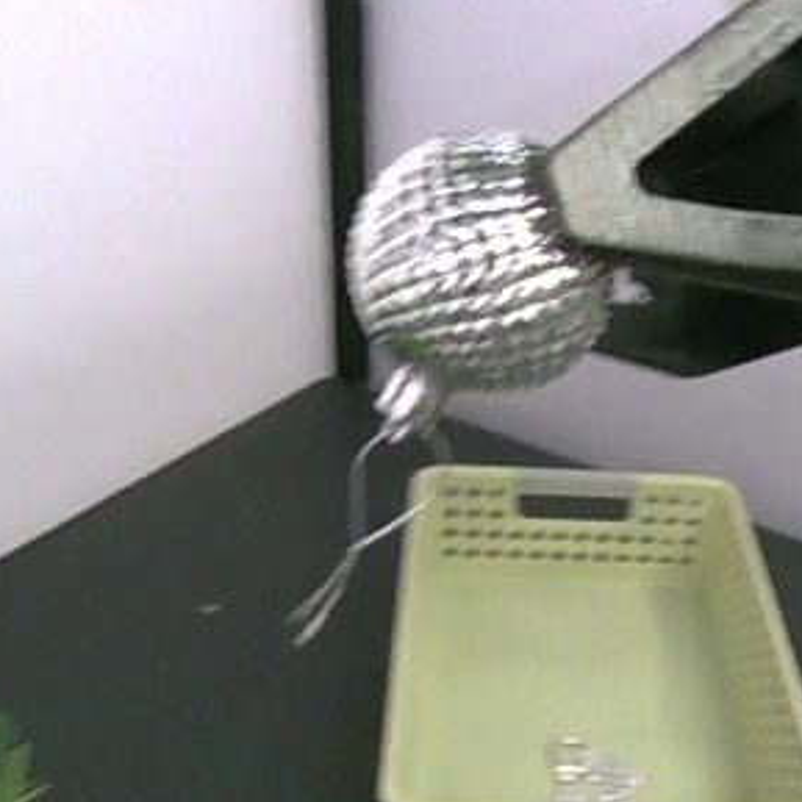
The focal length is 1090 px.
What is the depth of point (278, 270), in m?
0.912
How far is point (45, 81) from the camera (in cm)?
66.1
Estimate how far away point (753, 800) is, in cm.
58.7
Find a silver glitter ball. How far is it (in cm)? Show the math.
Position in the image: (475, 292)
Opposite edges: (409, 154), (531, 387)
Size in the image = √((531 - 409)² + (387 - 154)²) = 263 px
True size ≈ 4.3 cm
Distance from the camera = focal length · true size / size in the image = 1090 · 4.3 / 263 = 17.8 cm
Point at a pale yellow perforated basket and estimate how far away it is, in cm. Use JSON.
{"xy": [581, 606], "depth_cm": 73.3}
